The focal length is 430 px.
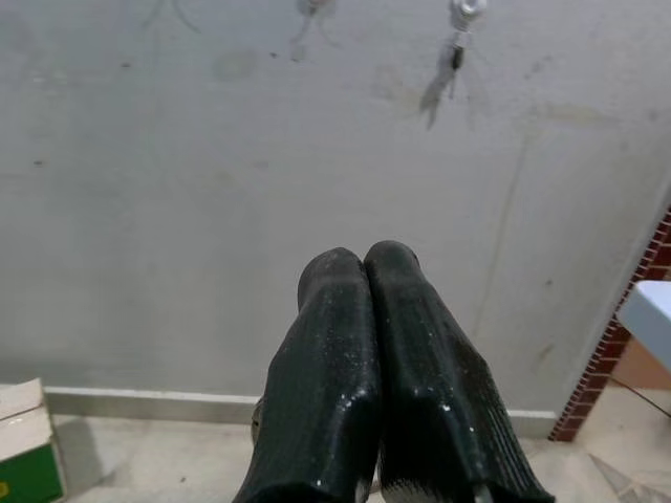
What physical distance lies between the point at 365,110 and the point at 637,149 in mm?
521

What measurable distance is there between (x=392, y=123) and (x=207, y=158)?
0.351 meters

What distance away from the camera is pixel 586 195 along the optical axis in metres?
0.820

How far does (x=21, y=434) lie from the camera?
828 mm

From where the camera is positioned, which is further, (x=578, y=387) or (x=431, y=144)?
(x=578, y=387)

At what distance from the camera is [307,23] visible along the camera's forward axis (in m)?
0.675

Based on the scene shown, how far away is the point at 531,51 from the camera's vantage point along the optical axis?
693 millimetres

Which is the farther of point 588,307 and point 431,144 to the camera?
point 588,307

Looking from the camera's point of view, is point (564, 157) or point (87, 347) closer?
point (564, 157)

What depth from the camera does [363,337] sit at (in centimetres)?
6.3

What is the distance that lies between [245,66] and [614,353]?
3.280 feet

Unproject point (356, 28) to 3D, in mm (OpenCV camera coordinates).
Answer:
(40, -345, 678)

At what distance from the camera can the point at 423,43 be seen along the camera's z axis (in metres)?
0.687

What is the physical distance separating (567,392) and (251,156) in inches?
37.53

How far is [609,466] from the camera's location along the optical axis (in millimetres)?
1063

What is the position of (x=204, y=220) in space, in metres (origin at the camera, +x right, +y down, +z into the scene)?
(-0.253, -0.046, 0.842)

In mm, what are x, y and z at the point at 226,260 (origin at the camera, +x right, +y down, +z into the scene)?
(-218, 35, 875)

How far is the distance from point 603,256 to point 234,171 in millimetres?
772

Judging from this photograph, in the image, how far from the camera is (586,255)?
34.32 inches

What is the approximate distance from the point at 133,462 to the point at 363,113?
93.4 centimetres

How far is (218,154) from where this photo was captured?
0.795m
